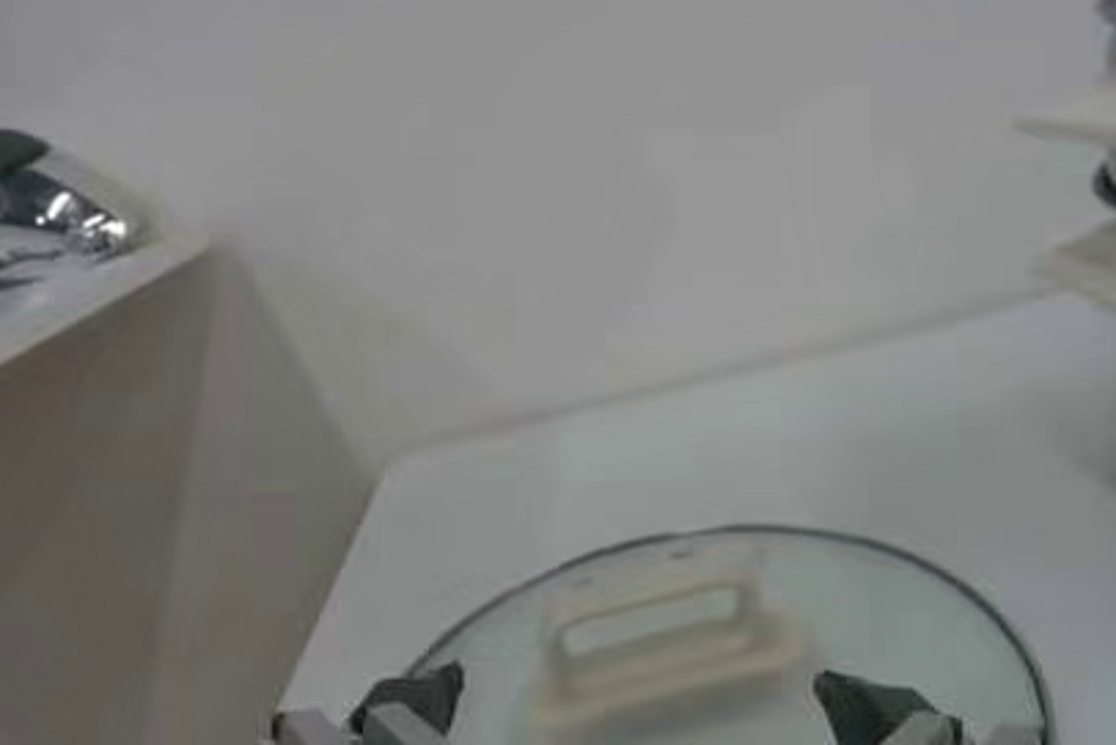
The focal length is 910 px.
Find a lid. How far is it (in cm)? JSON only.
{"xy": [644, 661], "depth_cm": 35.0}
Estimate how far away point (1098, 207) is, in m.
0.654
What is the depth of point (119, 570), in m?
0.755
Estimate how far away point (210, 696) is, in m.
0.808
